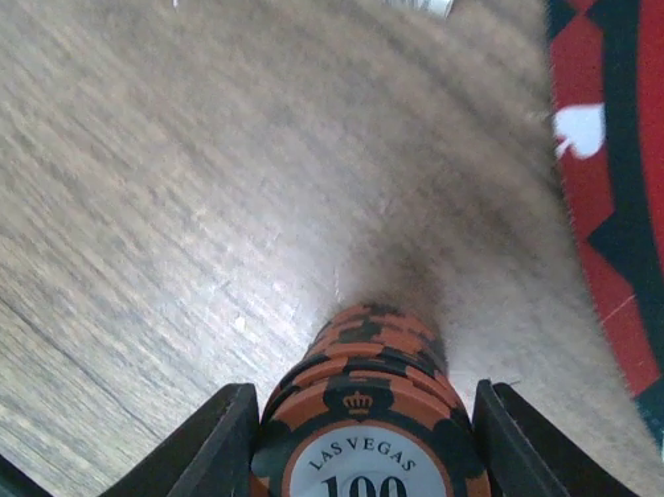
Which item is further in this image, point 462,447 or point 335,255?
point 335,255

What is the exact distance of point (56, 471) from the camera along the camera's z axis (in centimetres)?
17.7

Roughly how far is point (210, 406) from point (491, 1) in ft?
0.390

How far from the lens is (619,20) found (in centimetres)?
12.5

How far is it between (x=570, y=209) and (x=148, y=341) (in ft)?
0.426

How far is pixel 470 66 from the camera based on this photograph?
135 mm

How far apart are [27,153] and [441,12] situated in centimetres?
12.8

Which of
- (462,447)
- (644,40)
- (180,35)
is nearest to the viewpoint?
(462,447)

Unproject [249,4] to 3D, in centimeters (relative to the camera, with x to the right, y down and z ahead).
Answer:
(-2.3, -6.8, 14.1)

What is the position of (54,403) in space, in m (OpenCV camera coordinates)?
(-0.089, 0.050, 0.172)

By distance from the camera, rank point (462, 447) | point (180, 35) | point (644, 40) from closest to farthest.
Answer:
1. point (462, 447)
2. point (644, 40)
3. point (180, 35)

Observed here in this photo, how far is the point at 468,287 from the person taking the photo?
0.145 metres

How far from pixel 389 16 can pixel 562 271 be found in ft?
0.278

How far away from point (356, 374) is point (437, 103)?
0.083 metres

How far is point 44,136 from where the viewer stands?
15.7 cm

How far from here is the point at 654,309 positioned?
13.6 centimetres

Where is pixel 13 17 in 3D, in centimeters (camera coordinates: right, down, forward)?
(-9.3, -6.8, 15.2)

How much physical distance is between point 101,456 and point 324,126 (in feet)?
0.423

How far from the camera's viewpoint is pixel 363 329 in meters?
0.127

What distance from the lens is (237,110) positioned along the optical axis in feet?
0.480

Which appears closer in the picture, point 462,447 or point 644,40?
point 462,447

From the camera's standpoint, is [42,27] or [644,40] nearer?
[644,40]

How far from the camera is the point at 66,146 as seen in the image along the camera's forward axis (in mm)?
156
